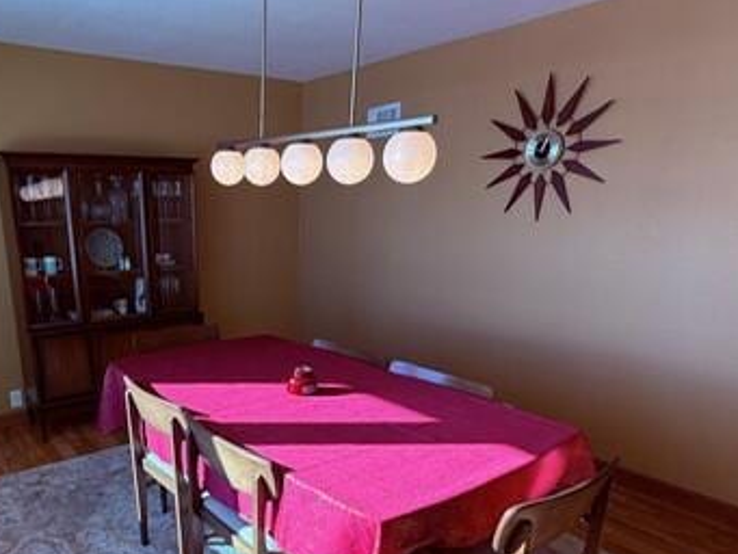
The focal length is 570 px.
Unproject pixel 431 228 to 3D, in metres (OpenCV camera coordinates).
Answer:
(0.36, -0.28, 4.08)

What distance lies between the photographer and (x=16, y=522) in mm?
2244

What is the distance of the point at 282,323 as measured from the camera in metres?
5.03

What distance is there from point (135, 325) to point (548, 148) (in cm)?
267

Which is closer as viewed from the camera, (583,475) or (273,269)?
(583,475)

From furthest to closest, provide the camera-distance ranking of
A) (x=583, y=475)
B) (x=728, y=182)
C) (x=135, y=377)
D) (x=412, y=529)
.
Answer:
(x=728, y=182) > (x=135, y=377) > (x=583, y=475) > (x=412, y=529)

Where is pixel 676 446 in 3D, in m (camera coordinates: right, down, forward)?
(1.47, 0.88, 3.10)

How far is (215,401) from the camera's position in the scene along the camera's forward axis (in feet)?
6.69

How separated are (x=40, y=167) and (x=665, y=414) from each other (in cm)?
365

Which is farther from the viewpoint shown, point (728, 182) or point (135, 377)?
point (728, 182)

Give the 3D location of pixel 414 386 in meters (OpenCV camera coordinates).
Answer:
(0.17, 0.46, 2.35)

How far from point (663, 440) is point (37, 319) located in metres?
3.55

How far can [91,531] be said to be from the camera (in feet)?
7.41

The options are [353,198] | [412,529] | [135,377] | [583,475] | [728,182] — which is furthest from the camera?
[353,198]

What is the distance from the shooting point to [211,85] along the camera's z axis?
4321mm

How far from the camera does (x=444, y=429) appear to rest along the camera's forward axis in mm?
1909

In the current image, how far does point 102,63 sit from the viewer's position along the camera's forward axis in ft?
12.1

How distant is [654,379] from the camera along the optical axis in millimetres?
3154

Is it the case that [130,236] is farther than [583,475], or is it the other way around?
[130,236]

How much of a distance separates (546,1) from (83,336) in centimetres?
311

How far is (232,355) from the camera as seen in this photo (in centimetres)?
267

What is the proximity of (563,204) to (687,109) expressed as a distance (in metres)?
0.62

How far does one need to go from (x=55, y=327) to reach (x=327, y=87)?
110 inches
